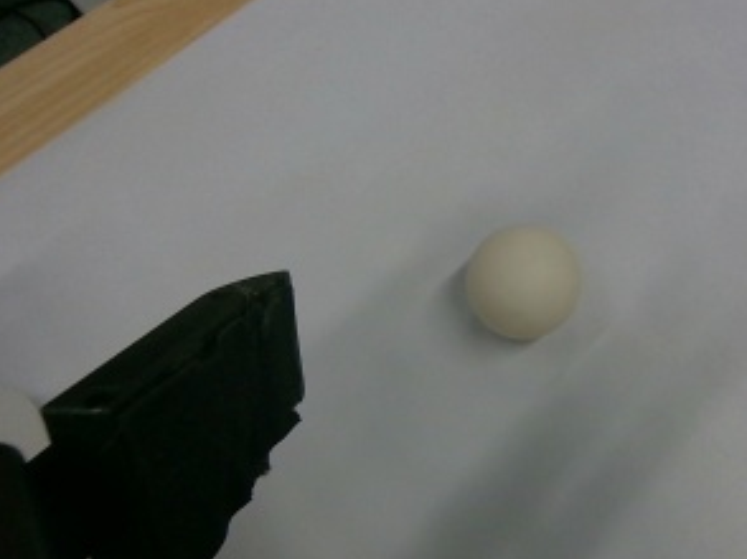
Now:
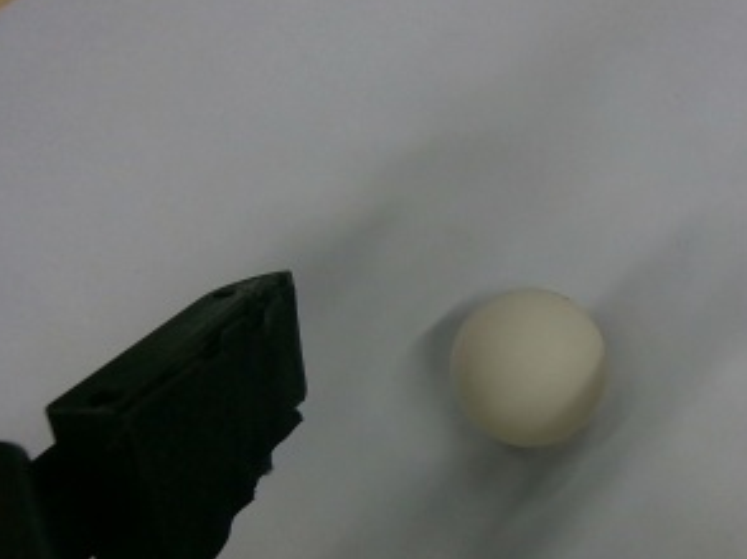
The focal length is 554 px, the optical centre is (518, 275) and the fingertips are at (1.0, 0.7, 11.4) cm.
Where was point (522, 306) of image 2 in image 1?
[517, 234]
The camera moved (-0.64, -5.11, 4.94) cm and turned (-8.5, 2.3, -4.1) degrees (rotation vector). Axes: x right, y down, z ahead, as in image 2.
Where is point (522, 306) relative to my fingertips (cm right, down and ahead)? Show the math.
In image 1: (517, 234)
Lens distortion: small
Without the rotation = (517, 234) rotated by (8.5, -2.3, 4.1) degrees = (500, 149)
Parallax in y = 149 - 306 = -157 px
Pixels from centre = 149 - 275 = -126 px
Depth = (focal length · move down - pixels from centre · move ahead) / parallax = (554 · (-5.11) - (-126) · 4.94) / (-157) = (-2830.94 - (-622.44)) / (-157) = -2208.5 / (-157) = 14.1 cm
Right of the camera = (x - centre x) · depth / focal length = (522 - 518) · 14.1 / 554 = 0.1 cm
Down from the camera = (y - centre y) · depth / focal length = (306 - 275) · 14.1 / 554 = 0.8 cm
Offset = (right, down, depth) - fingertips = (0.1, 0.8, 14.1) - (1.0, 0.7, 11.4) = (-0.9, 0.1, 2.7) cm
Between the fingers? no
